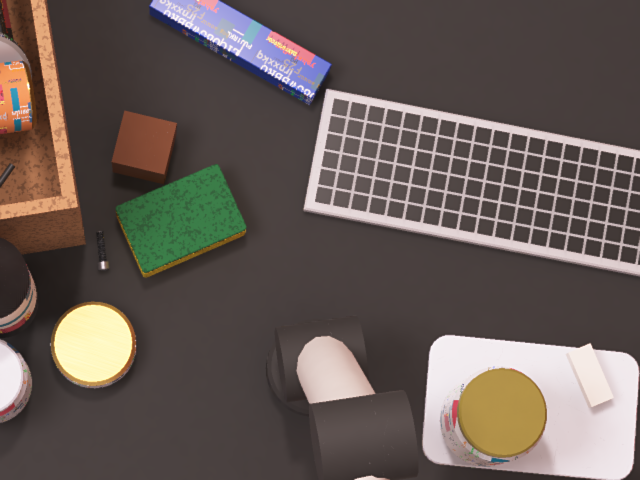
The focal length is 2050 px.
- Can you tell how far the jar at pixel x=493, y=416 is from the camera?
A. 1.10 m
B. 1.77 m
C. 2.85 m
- B.
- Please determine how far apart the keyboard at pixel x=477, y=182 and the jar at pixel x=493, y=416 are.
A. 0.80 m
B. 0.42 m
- B.
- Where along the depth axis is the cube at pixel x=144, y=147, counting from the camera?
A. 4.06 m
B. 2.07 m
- B.
